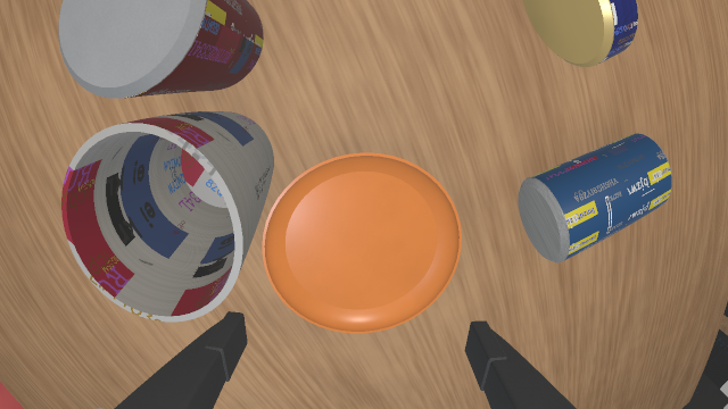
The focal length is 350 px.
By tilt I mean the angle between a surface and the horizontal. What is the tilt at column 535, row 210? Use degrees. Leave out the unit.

90

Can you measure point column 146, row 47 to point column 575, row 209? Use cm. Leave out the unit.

24.0

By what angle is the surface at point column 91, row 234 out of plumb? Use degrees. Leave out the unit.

0

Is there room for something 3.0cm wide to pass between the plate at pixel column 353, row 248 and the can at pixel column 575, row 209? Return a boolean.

true

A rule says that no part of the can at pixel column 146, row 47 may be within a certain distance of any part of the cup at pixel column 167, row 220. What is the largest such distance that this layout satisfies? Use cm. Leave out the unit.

0.9

